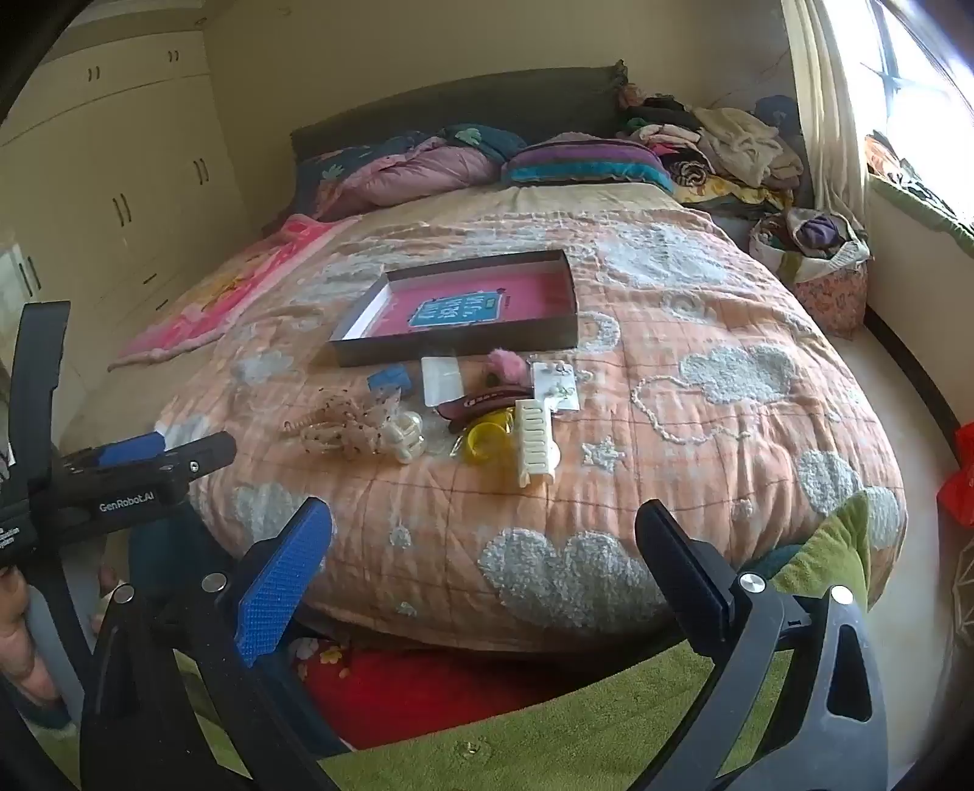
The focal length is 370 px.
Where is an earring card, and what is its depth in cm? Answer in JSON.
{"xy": [556, 379], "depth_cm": 34.8}
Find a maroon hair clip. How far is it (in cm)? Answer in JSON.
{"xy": [480, 403], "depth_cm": 33.8}
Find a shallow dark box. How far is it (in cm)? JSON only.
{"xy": [450, 348], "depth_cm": 41.4}
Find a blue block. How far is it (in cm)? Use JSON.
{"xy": [389, 378], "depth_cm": 38.0}
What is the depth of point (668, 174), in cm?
112.2
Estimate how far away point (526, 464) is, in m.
0.268
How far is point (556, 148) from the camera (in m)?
1.144
